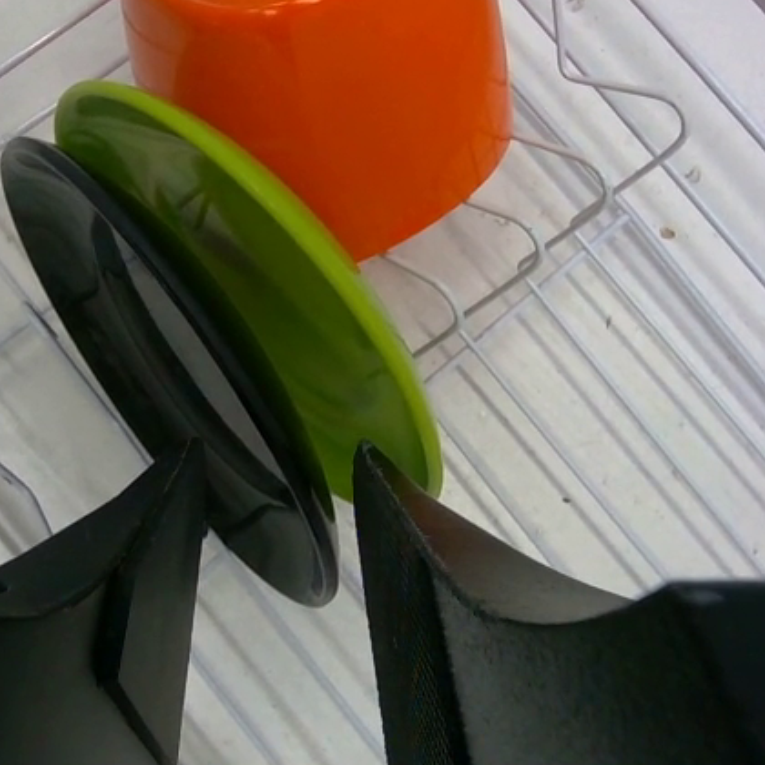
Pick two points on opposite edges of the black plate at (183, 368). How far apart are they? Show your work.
True size ≈ 12.0 cm
Opposite edges: (16, 140), (336, 580)
Size in pixels = √((336 − 16)² + (580 − 140)²) = 544 px
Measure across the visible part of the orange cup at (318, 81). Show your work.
True size ≈ 10.2 cm
Opposite edges: (139, 81), (507, 81)
Size in pixels = 507 − 139 = 368 px
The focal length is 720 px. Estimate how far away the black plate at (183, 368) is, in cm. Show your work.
Distance from the camera = focal length × true size ÷ size in pixels = 720 × 12.0 ÷ 544 = 15.9 cm
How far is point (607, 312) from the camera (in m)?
0.287
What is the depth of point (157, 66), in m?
0.186
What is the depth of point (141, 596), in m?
0.089
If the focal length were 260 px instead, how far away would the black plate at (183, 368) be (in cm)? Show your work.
Distance from the camera = focal length × true size ÷ size in pixels = 260 × 12.0 ÷ 544 = 5.7 cm
